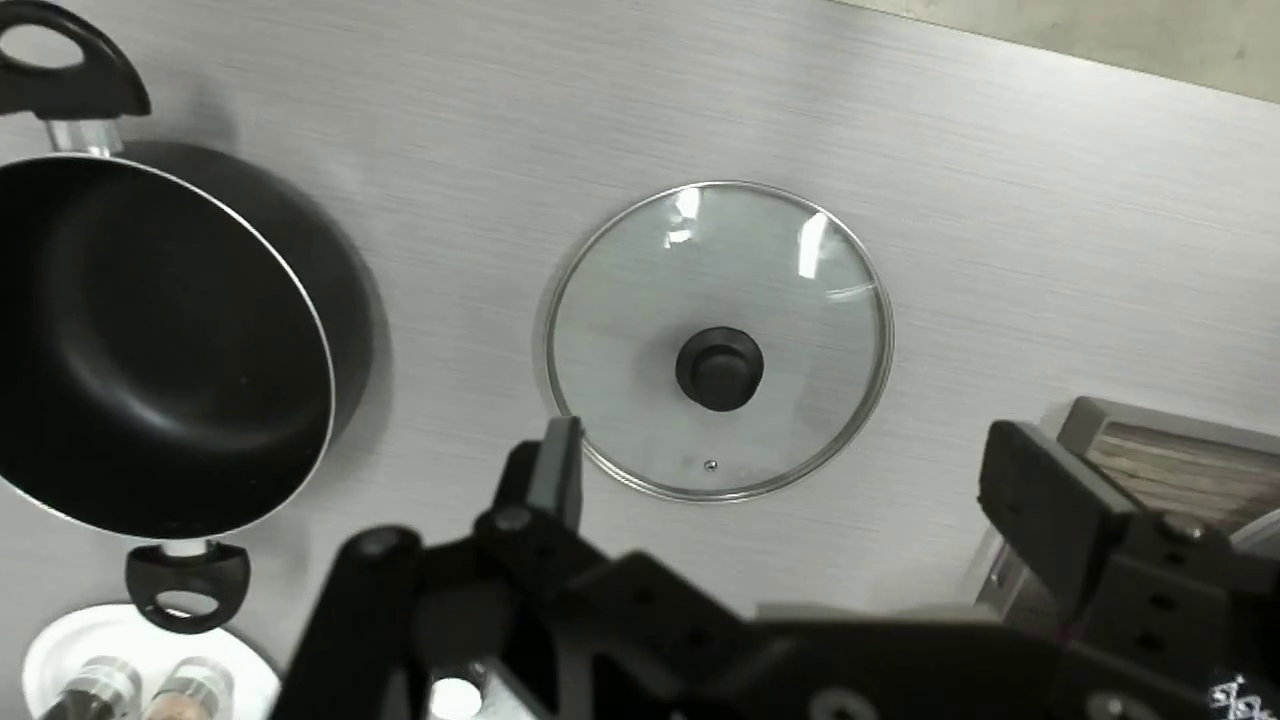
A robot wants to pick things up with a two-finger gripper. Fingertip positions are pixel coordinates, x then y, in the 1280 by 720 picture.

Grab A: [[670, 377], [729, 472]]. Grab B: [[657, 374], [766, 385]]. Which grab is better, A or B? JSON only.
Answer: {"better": "B", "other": "slips"}

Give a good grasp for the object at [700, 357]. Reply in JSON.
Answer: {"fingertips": [[660, 373], [773, 345]]}

